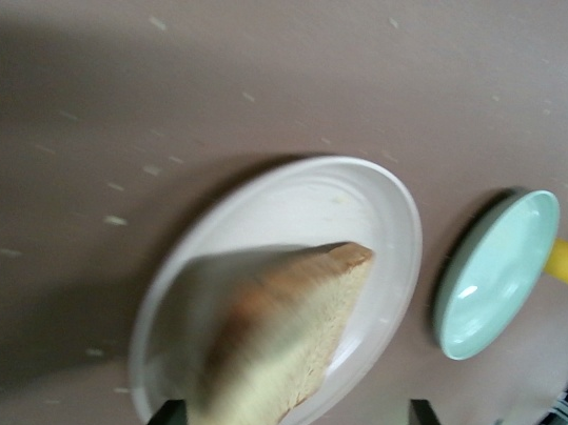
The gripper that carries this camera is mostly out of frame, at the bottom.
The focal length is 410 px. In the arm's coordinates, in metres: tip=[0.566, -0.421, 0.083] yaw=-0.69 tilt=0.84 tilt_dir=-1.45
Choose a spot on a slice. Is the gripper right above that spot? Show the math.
Slice: pixel (271, 355)
Spot straight below the gripper: (248, 352)
Offset right in the picture: about 0.009 m
Offset up in the picture: about -0.005 m
Picture right, in the arm's axes = (cos(yaw), sin(yaw)) = (cos(-0.69), sin(-0.69)) = (0.771, -0.637)
Picture up, in the arm's axes = (-sin(yaw), cos(yaw)) = (0.637, 0.771)
Move = offset right * picture right + offset up * picture up = 0.009 * (0.771, -0.637) + (-0.005) * (0.637, 0.771) = (0.004, -0.010) m
New position = tip + move = (0.566, -0.421) + (0.004, -0.010) = (0.570, -0.431) m
Length of the move = sqrt(0.004^2 + (-0.010)^2) = 0.011 m
Lined up (within 0.02 m)? 0.011 < 0.02, so yes
